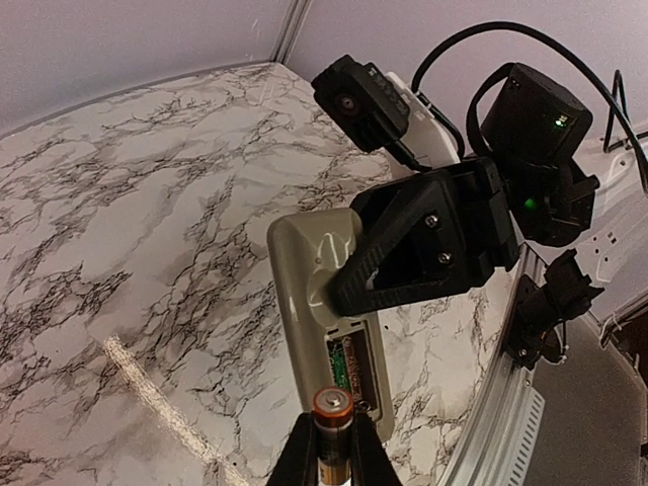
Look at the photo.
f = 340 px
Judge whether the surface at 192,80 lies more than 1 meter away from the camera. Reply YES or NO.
NO
